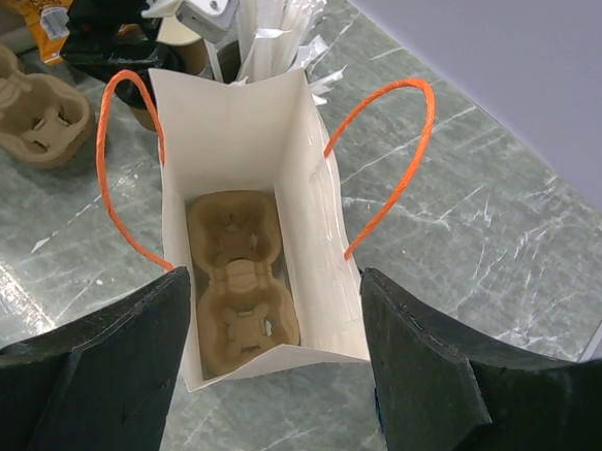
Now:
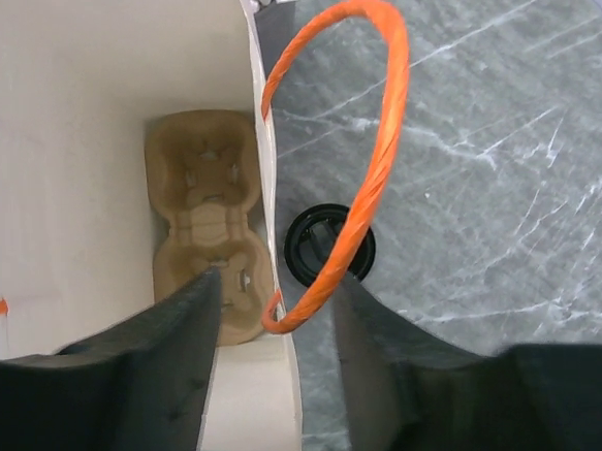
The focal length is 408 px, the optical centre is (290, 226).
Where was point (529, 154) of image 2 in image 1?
[472, 218]
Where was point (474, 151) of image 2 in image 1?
[432, 217]
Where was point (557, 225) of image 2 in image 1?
[503, 270]
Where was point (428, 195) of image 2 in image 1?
[404, 251]
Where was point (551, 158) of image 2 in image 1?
[488, 220]
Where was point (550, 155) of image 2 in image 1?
[487, 218]
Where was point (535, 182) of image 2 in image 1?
[480, 238]
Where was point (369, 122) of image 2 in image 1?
[353, 199]
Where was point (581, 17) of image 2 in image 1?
[487, 127]
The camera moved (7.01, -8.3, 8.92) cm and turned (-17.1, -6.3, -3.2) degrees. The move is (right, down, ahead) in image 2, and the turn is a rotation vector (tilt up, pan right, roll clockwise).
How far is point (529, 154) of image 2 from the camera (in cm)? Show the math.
Match in image 1: (472, 218)
Lens distortion: small
Corrected for the turn = (472, 218) rotated by (17.1, 6.3, 3.2) degrees = (544, 100)
Parallax in y = 100 - 154 = -54 px
Pixels from centre = 100 - 226 = -126 px
Depth = (focal length * move down - pixels from centre * move ahead) / parallax = (408 * (-8.3) - (-126) * 8.92) / (-54) = (-3386.4 - (-1123.92)) / (-54) = -2262.48 / (-54) = 41.9 cm
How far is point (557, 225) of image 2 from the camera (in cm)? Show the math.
Match in image 1: (503, 270)
Lens distortion: small
Corrected for the turn = (503, 270) rotated by (17.1, 6.3, 3.2) degrees = (567, 160)
Parallax in y = 160 - 225 = -65 px
Pixels from centre = 160 - 226 = -66 px
Depth = (focal length * move down - pixels from centre * move ahead) / parallax = (408 * (-8.3) - (-66) * 8.92) / (-65) = (-3386.4 - (-588.72)) / (-65) = -2797.68 / (-65) = 43.0 cm
